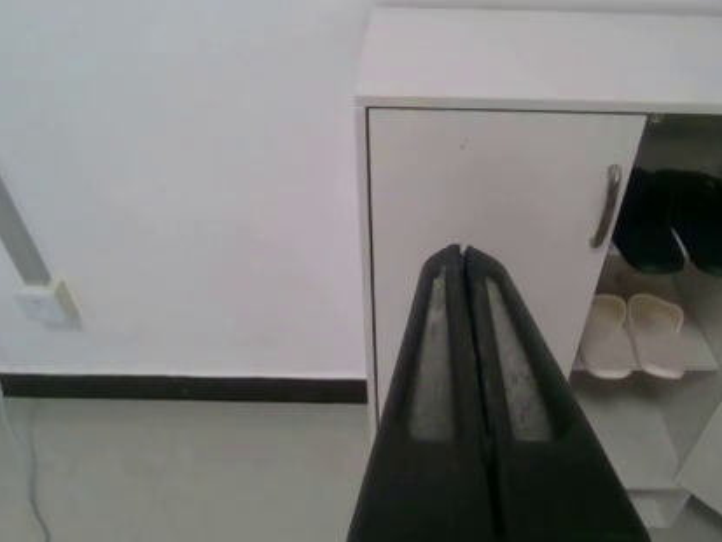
Depth estimate for pixel 605,41, please.
Answer: About 639 mm
Check which of the cabinet at 610,56 and pixel 6,422 is farther from the camera.
Answer: Pixel 6,422
Could you work out the distance between pixel 98,448 and the cabinet at 610,56?
Answer: About 1173 mm
In this picture, how far from the camera is pixel 98,448?
Answer: About 1219 mm
Give an estimate of the distance between pixel 301,119 and pixel 605,41.
Answer: About 429 mm
